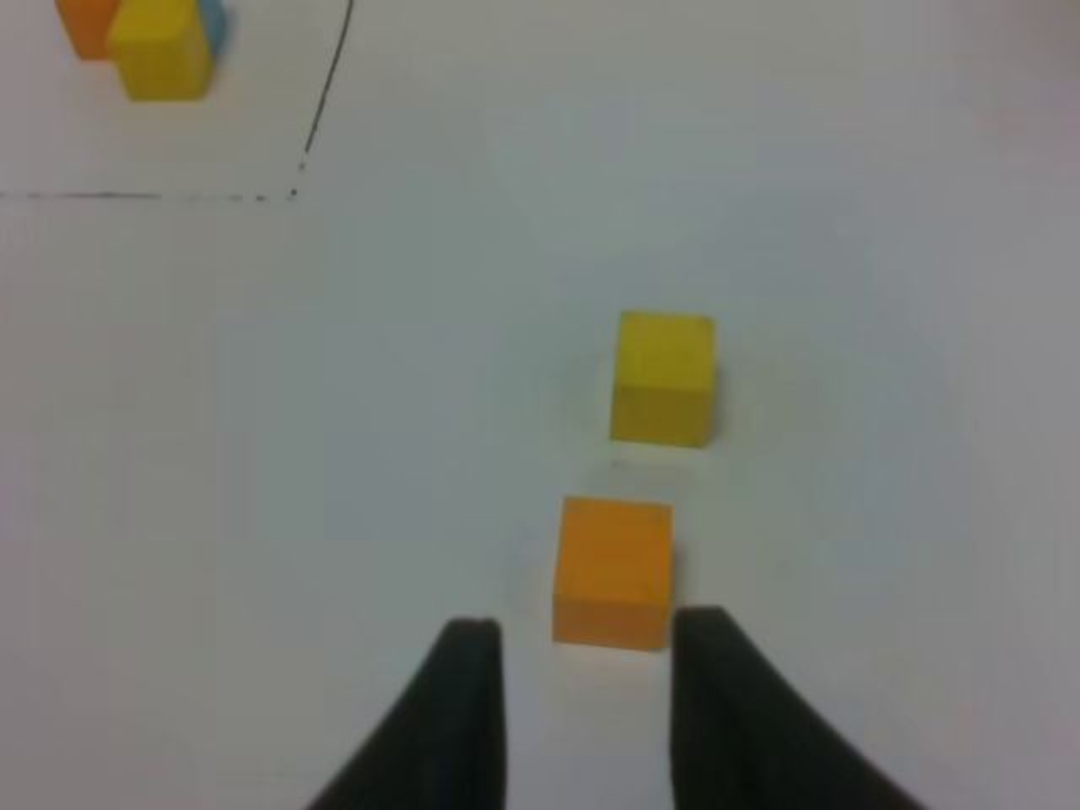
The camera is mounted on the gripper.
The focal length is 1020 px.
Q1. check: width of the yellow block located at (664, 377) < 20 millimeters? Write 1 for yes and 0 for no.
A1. 0

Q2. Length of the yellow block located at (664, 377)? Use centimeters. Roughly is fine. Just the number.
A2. 6

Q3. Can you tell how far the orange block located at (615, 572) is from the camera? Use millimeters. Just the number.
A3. 362

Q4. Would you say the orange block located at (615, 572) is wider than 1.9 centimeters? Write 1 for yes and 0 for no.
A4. 1

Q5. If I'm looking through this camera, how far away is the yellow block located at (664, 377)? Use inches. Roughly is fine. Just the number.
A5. 16

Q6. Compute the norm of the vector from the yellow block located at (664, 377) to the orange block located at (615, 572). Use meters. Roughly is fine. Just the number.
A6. 0.09

